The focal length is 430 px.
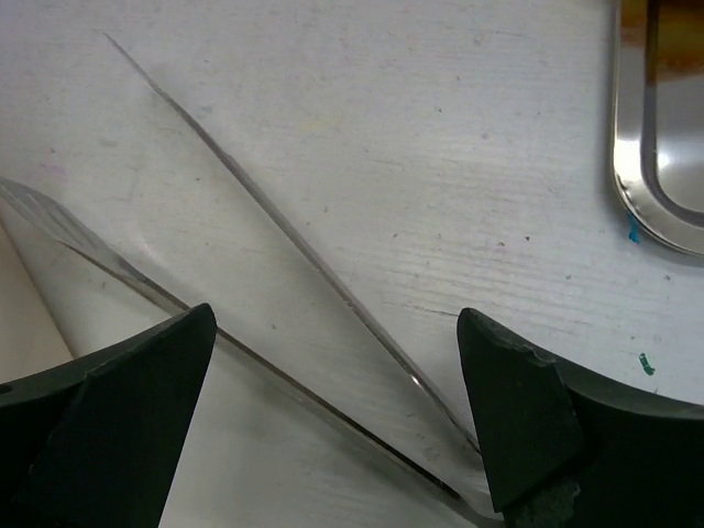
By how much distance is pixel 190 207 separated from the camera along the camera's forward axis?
0.216 meters

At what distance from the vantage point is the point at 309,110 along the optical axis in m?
0.211

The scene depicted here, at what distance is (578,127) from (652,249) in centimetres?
5.9

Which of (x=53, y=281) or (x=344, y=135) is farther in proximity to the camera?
(x=53, y=281)

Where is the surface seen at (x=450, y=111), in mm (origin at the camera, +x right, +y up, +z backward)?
(45, 73, -196)

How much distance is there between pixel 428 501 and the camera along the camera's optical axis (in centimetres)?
16.8

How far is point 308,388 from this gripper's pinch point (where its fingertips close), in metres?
0.052

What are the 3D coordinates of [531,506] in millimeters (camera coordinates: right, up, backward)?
(38, -50, -91)

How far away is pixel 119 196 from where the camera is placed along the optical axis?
226 mm

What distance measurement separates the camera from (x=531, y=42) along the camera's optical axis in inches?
7.63

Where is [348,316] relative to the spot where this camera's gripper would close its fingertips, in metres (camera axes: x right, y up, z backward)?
(0.004, -0.003, -0.039)

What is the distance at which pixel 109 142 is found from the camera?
0.234 meters

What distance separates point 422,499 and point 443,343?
2.43 inches

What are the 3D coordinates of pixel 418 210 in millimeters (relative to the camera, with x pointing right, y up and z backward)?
(29, 26, -191)

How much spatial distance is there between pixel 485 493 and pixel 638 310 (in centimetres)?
9.2

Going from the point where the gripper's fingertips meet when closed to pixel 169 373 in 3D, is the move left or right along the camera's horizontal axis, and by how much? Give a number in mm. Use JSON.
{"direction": "left", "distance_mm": 43}

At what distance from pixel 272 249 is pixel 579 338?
0.446 feet

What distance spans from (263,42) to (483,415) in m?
0.208

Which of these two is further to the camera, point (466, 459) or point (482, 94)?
point (482, 94)

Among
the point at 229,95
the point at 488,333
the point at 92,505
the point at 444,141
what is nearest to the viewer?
the point at 92,505

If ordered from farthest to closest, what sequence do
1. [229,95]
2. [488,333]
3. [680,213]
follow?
[229,95], [680,213], [488,333]

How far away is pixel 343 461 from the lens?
0.583 feet

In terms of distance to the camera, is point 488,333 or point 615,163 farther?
point 615,163

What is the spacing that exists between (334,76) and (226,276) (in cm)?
11.2

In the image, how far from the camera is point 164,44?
23.8 centimetres

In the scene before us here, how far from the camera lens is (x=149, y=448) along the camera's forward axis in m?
0.105

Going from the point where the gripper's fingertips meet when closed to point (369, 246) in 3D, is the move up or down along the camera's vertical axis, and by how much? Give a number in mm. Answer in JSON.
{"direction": "up", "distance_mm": 27}
